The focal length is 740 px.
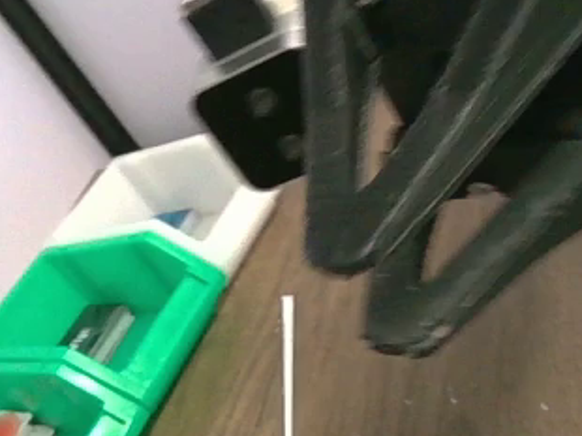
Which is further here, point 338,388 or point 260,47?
point 338,388

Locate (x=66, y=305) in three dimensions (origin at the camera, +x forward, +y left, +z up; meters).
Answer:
(0.632, 0.195, -0.076)

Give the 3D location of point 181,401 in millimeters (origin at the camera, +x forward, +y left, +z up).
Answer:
(510, 78, -129)

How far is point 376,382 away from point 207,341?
0.540 ft

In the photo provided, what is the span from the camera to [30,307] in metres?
0.604

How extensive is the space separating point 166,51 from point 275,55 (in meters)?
0.699

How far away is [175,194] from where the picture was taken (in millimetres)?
694

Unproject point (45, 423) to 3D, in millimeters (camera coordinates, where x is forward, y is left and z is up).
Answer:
(545, 187, -156)

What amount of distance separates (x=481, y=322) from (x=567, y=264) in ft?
0.197

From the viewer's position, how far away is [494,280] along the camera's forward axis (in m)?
0.144

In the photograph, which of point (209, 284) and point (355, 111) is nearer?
point (355, 111)

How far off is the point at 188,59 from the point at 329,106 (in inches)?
29.64

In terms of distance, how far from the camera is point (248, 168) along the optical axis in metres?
0.231

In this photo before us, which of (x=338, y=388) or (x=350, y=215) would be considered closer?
(x=350, y=215)

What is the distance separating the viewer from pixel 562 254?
1.418ft

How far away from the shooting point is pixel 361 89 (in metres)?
0.163

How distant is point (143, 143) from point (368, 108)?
0.851 metres

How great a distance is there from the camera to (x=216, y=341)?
0.543 metres

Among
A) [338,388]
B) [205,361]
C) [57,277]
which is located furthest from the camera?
[57,277]

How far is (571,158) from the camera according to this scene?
15.6 centimetres

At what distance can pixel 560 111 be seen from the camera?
169 millimetres

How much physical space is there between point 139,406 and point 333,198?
0.372m

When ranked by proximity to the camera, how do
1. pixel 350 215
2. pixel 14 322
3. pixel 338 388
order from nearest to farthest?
pixel 350 215
pixel 338 388
pixel 14 322
